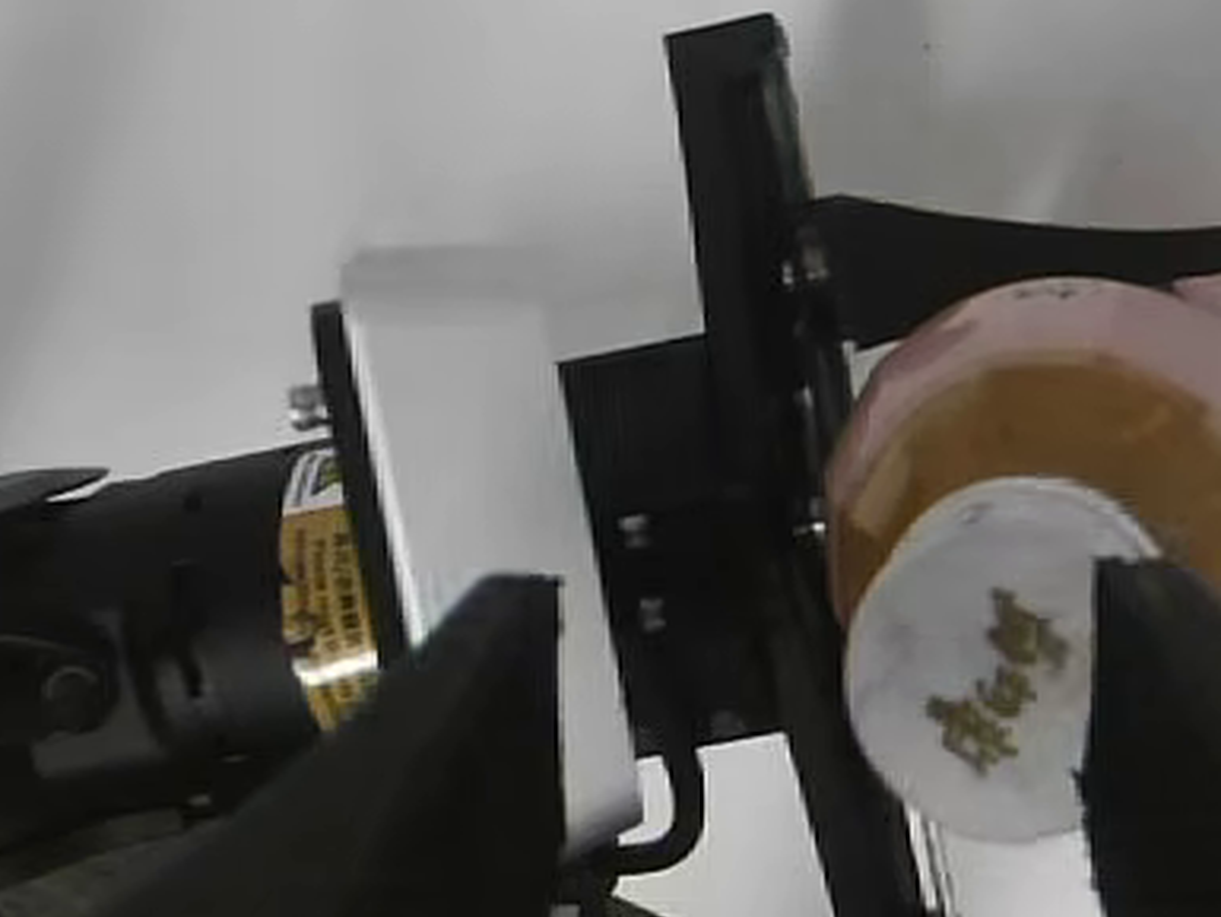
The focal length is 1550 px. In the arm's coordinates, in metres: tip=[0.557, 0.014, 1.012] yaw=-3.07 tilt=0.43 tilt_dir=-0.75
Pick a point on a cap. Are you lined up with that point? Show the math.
Cap: at (978, 664)
Where the gripper would land: (859, 648)
Gap right in the image ≈ 0.010 m
Gap up in the image ≈ -0.001 m
Image right, in the arm's axes = (cos(yaw), sin(yaw)) = (cos(-3.07), sin(-3.07)) = (-0.997, -0.072)
Image up, in the arm's axes = (-sin(yaw), cos(yaw)) = (0.072, -0.997)
Move = gap right × image right + gap up × image up = 0.010 × (-0.997, -0.072) + (-0.001) × (0.072, -0.997) = (-0.010, 0.000) m
New position = tip + move = (0.557, 0.014) + (-0.010, 0.000) = (0.547, 0.014) m
Distance to move = √((-0.010)² + 0.000²) = 0.010 m
Lined up (within 0.02 m)? 0.010 < 0.02, so yes
